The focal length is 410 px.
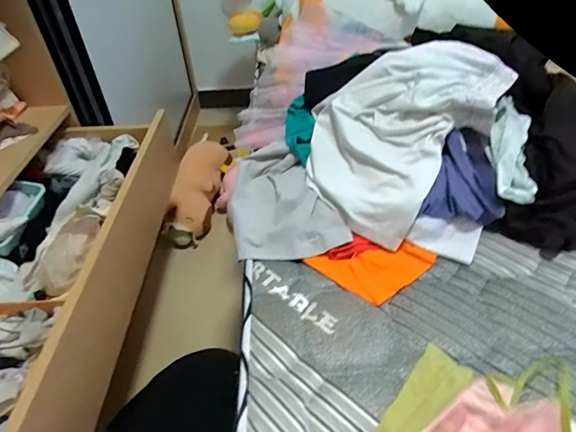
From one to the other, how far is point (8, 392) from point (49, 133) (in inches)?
27.10

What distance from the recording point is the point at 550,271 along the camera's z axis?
58.5cm

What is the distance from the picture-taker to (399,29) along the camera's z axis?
1046mm

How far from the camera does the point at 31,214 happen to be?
845mm

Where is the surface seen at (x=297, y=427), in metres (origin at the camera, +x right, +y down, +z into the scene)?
(0.010, 0.234, 0.447)

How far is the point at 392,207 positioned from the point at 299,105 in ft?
1.268

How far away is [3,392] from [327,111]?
64.0 cm

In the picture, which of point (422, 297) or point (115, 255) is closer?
point (422, 297)

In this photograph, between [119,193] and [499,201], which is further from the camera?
[119,193]

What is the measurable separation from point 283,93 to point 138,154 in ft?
1.193

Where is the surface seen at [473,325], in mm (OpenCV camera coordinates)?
(239, 142, 523)

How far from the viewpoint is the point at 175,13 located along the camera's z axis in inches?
67.12

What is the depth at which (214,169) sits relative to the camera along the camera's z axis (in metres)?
1.429

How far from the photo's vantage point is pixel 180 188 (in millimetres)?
1322

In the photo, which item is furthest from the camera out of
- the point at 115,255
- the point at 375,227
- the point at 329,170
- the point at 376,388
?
the point at 115,255

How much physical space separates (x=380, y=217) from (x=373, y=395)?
0.254m

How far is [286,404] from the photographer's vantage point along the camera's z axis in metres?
0.469

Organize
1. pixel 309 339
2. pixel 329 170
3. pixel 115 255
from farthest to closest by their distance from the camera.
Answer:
pixel 115 255 > pixel 329 170 > pixel 309 339

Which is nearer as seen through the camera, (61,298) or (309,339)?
(309,339)

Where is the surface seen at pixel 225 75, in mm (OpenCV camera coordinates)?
(-327, -734, 2114)

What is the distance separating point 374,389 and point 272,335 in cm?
14.4

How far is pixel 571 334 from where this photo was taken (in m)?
0.504

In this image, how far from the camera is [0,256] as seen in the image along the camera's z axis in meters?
0.798
